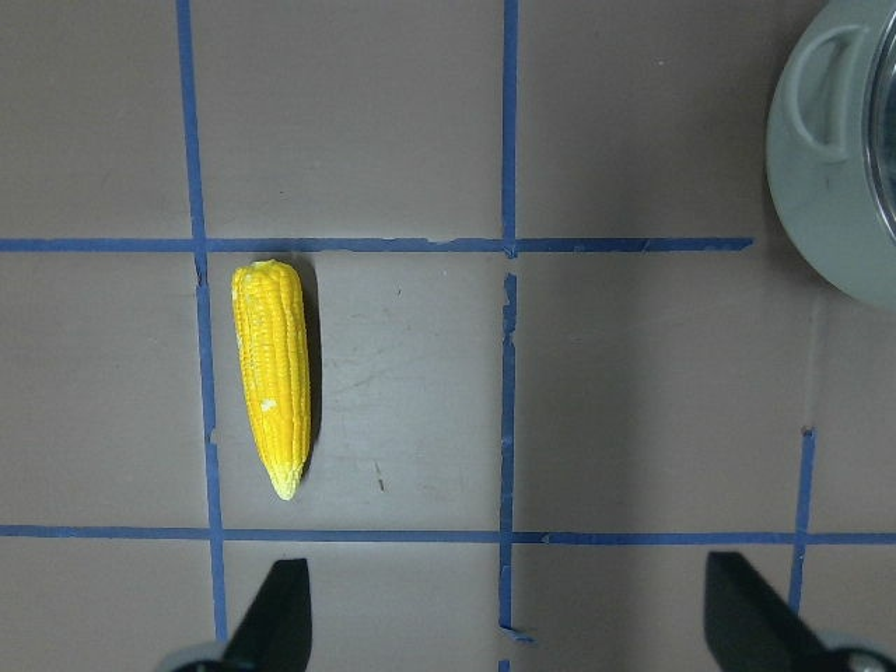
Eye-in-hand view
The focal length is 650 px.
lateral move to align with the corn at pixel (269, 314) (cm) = left by 14
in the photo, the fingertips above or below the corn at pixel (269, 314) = below
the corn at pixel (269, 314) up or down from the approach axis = up
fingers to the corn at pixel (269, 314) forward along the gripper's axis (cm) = 31
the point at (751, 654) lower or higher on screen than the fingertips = lower
